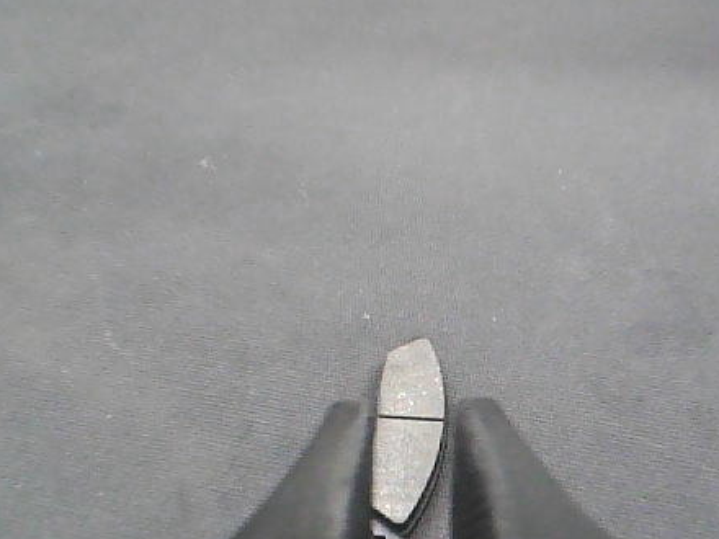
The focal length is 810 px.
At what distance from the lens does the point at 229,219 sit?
1.693ft

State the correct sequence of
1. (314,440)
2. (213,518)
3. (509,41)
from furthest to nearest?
(509,41) > (213,518) > (314,440)

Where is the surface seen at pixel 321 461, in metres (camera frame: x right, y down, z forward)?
(-0.005, 0.023, 0.099)

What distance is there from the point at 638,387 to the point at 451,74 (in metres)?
0.29

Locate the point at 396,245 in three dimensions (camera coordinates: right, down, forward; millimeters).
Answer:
(22, -14, 486)

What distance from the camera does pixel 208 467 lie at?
0.40 m

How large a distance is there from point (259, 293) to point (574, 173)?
21.4 centimetres

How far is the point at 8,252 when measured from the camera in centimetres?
51.7

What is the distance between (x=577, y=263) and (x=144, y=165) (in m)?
0.30

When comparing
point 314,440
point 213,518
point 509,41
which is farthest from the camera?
point 509,41

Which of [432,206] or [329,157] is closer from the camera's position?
[432,206]

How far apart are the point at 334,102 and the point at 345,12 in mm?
123

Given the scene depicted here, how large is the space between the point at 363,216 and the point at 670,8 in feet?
1.07

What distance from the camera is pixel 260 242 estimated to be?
0.50 metres

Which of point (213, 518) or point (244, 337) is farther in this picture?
point (244, 337)

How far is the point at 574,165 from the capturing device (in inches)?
20.41

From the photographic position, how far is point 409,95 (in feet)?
1.93

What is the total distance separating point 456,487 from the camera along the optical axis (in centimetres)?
13.1

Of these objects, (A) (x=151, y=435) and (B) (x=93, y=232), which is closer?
(A) (x=151, y=435)

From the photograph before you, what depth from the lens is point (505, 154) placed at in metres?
0.53

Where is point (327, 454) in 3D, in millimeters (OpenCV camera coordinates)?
(-4, 23, 100)

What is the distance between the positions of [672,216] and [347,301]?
0.20 metres

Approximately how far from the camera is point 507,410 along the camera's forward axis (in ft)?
1.32
